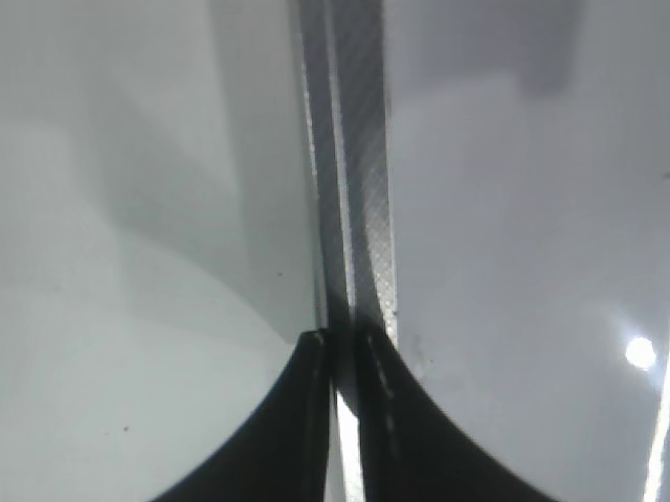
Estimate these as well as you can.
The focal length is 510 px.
Depth to the point at (x=111, y=165), please.
It's roughly 11.4 centimetres from the lens.
How far away from the viewer does the point at (x=493, y=143) sit?
Its depth is about 12.0 centimetres.
Work out how far the point at (x=573, y=160) is from the camera's viewpoint.
12.3 centimetres, roughly.
